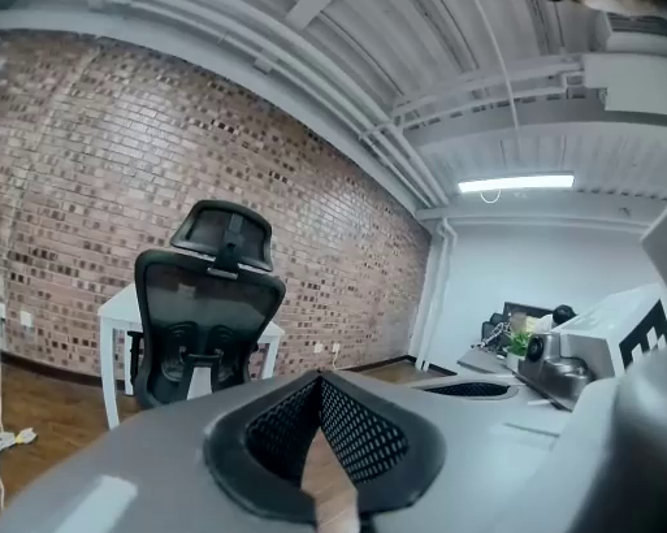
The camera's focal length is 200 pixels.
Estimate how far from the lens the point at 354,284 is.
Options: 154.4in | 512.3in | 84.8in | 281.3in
84.8in
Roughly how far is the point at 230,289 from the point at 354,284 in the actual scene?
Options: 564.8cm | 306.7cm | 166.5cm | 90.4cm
166.5cm
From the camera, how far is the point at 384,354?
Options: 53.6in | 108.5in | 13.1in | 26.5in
108.5in
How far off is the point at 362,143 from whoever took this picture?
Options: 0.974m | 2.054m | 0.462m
2.054m
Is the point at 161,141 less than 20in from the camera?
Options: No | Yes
No
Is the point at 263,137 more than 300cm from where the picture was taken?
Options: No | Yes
No
